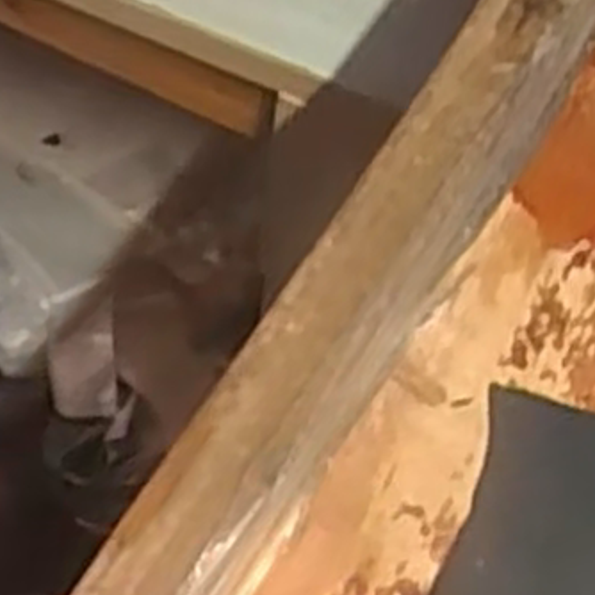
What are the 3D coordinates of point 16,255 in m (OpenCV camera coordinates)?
(-0.260, -0.039, 1.240)

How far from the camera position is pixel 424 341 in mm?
425

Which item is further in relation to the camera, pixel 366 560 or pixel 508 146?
pixel 508 146

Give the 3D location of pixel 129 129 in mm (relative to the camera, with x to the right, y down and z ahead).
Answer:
(-164, -165, 1299)

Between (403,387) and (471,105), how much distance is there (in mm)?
106

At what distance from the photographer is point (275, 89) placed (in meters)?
0.784

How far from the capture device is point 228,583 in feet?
1.166

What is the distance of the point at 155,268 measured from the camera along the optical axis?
1.244 meters

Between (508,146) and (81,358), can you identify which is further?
(81,358)

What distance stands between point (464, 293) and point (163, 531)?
0.138 m

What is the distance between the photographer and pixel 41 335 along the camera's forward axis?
121.4 centimetres

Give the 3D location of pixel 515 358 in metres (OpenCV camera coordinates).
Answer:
(0.071, 0.020, 0.423)

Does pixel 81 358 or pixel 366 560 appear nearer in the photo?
pixel 366 560

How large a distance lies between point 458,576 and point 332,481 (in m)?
0.048

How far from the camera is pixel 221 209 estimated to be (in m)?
1.245

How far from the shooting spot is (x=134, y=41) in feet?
2.729

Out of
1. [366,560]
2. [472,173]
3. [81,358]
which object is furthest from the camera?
[81,358]

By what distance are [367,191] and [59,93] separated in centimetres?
93.6

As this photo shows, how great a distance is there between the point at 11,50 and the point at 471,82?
3.109ft

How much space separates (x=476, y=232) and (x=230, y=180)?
83.0 centimetres

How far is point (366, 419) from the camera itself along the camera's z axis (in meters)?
0.407

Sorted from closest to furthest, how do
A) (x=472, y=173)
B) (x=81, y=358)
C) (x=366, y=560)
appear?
(x=366, y=560), (x=472, y=173), (x=81, y=358)

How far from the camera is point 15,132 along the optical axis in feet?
4.311
